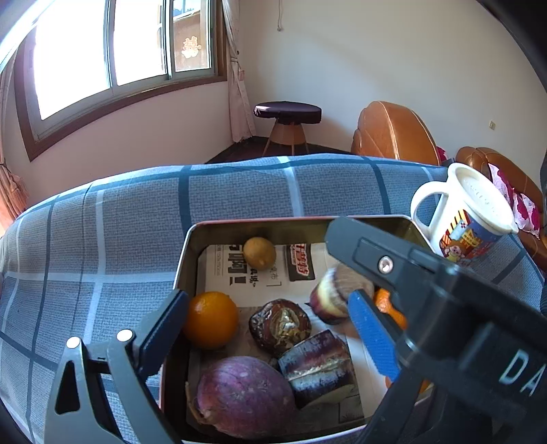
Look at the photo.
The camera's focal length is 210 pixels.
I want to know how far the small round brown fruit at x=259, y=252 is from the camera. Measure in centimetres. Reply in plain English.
The depth of the small round brown fruit at x=259, y=252 is 16.3 centimetres.
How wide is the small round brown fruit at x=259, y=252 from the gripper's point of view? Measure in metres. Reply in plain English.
From the image, the width of the small round brown fruit at x=259, y=252 is estimated at 0.026 metres.
